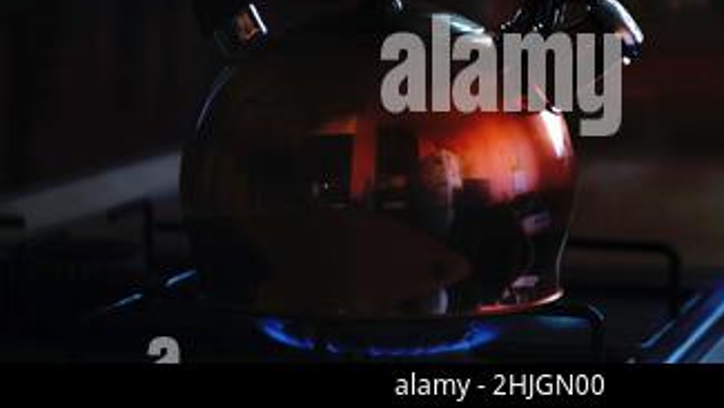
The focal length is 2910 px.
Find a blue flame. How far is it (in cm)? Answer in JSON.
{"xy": [382, 351], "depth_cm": 150.5}
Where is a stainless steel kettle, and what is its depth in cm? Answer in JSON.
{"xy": [355, 159], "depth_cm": 147.3}
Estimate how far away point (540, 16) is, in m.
1.496
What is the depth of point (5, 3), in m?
1.957
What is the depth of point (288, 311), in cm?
147.1
